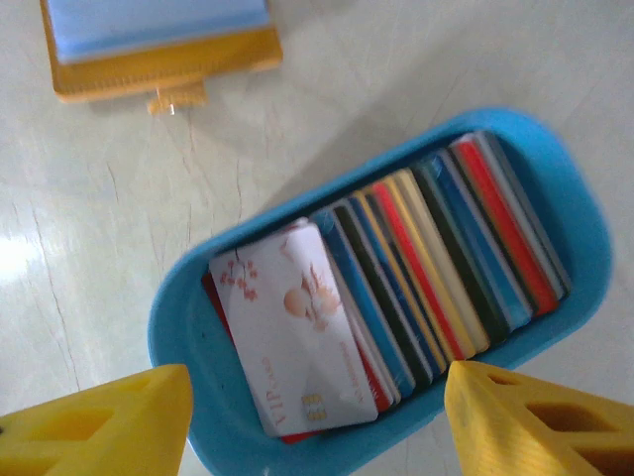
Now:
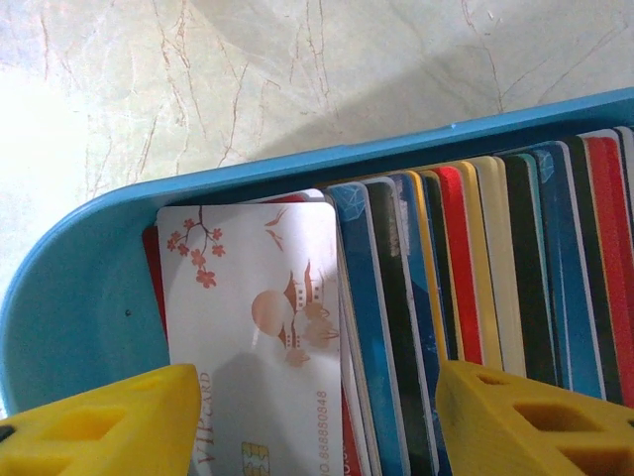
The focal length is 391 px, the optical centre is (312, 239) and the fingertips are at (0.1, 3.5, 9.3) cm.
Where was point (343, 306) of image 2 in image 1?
[338, 283]
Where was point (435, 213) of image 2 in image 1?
[379, 215]
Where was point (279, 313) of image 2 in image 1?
[302, 301]
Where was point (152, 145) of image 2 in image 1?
[192, 223]
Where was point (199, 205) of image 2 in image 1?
[235, 249]
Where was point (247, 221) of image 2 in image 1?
[266, 250]
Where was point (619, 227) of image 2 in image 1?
[495, 195]
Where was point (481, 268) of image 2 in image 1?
[418, 240]
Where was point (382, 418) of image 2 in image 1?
[385, 349]
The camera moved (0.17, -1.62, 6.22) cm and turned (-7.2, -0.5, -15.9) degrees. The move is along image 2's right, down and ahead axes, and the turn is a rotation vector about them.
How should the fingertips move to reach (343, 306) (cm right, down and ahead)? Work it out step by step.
Match in image 1: (338, 283)
Lens distortion: small
Without the rotation = (338, 283) rotated by (7.2, 0.5, 15.9) degrees = (335, 240)
Shift in y = 240 − 306 = -66 px
Pixels from centre = 240 − 239 = 1 px
Depth = (focal length × move down − pixels from centre × move ahead) ÷ shift = (391 × (-1.62) − 1 × 6.22) ÷ (-66) = (-633.42 − 6.22) ÷ (-66) = -639.64 ÷ (-66) = 9.7 cm
Right of the camera = (x − centre x) × depth ÷ focal length = (343 − 312) × 9.7 ÷ 391 = 0.8 cm
Down from the camera = (y − centre y) × depth ÷ focal length = (306 − 239) × 9.7 ÷ 391 = 1.7 cm
From the fingertips = (right, down, depth) − fingertips = (0.8, 1.7, 9.7) − (0.1, 3.5, 9.3) = (0.7, -1.8, 0.4) cm
Is that point where the fingertips would close? maybe
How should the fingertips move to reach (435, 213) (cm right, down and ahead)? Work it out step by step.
Match in image 1: (379, 215)
Lens distortion: small
Without the rotation = (379, 215) rotated by (7.2, 0.5, 15.9) degrees = (394, 186)
Shift in x = 394 − 435 = -41 px
Pixels from centre = 394 − 312 = 82 px
Depth = (focal length × move right − pixels from centre × move ahead) ÷ shift = (391 × 0.17 − 82 × 6.22) ÷ (-41) = (66.47 − 510.04) ÷ (-41) = -443.57 ÷ (-41) = 10.8 cm
Right of the camera = (x − centre x) × depth ÷ focal length = (435 − 312) × 10.8 ÷ 391 = 3.4 cm
Down from the camera = (y − centre y) × depth ÷ focal length = (213 − 239) × 10.8 ÷ 391 = -0.7 cm
From the fingertips = (right, down, depth) − fingertips = (3.4, -0.7, 10.8) − (0.1, 3.5, 9.3) = (3.3, -4.2, 1.5) cm
Is that point where the fingertips would close? no
